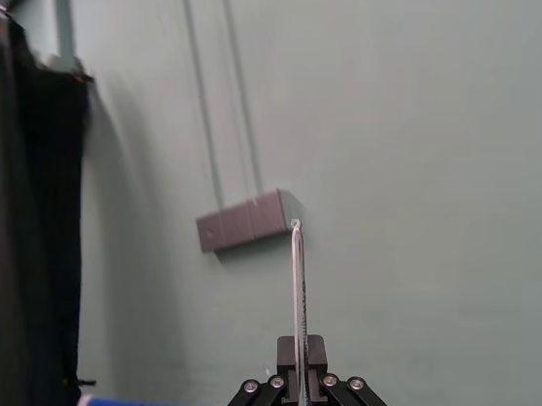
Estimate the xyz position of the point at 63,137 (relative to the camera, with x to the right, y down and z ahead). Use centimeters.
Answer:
(-69.0, -22.0, 127.8)

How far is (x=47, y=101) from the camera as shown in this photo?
124.8 centimetres

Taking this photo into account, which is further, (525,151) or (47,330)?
(47,330)

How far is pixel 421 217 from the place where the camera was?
642 mm

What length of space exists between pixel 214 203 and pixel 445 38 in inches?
23.76

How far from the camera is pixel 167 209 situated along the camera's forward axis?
1070 mm

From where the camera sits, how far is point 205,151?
38.40 inches

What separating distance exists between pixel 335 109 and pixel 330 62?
0.095 m

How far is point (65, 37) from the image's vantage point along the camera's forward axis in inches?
57.10

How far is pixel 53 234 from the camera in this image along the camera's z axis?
1182 millimetres

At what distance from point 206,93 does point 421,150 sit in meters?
0.568

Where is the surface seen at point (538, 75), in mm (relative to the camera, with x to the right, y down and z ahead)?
(387, -185, 543)

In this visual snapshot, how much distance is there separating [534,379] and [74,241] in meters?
1.219

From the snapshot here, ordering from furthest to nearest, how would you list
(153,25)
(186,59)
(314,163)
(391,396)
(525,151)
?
(153,25) → (186,59) → (314,163) → (391,396) → (525,151)

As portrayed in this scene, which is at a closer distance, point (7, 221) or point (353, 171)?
point (353, 171)

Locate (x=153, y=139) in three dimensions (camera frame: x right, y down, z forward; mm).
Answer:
(-340, -186, 1116)

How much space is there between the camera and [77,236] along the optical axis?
1221 mm

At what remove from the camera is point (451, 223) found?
61.2cm

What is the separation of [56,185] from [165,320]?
573 millimetres

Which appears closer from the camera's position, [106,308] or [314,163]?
[314,163]

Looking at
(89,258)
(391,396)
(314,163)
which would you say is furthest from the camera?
(89,258)

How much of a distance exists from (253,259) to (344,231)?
24.0cm

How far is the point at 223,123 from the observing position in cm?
93.7
